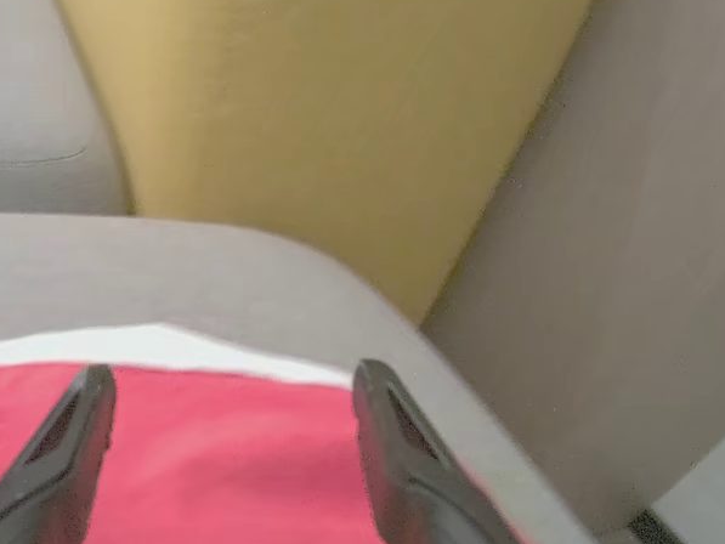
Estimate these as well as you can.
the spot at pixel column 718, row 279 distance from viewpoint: 0.47 m
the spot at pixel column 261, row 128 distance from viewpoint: 0.43 m
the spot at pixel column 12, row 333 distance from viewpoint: 0.20 m
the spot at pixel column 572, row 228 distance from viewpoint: 0.55 m
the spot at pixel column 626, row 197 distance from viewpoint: 0.52 m
